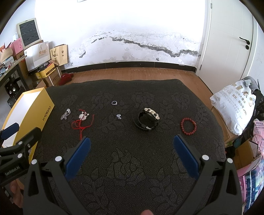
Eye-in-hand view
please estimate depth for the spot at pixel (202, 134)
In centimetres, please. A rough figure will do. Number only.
27
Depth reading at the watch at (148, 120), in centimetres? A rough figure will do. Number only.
31
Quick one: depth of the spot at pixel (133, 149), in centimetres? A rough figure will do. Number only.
25
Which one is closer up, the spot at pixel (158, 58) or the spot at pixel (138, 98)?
spot at pixel (138, 98)
